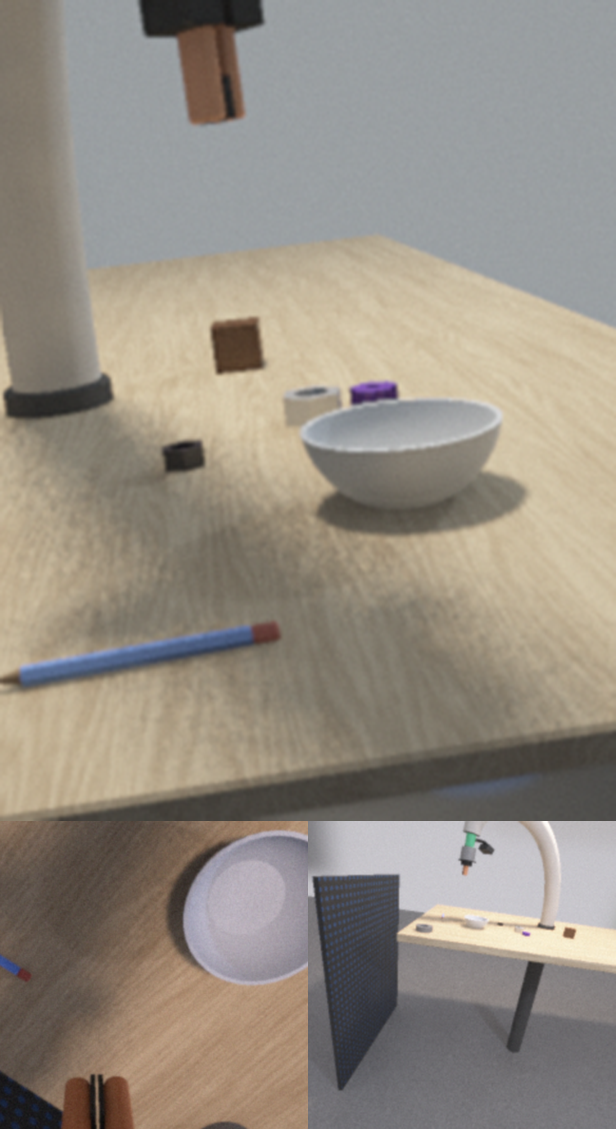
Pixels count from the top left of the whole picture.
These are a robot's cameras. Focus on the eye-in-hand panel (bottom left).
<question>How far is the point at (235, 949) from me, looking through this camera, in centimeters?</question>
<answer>The depth is 32.7 centimeters.</answer>
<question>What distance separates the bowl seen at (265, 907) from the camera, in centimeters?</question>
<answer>About 32.4 centimeters from the camera.</answer>
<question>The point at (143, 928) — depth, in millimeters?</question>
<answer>It's roughly 323 millimeters from the lens.</answer>
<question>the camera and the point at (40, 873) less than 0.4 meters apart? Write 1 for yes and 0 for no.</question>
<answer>1</answer>
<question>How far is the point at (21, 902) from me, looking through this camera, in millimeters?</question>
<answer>Roughly 301 millimeters.</answer>
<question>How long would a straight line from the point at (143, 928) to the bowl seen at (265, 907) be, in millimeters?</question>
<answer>About 92 millimeters.</answer>
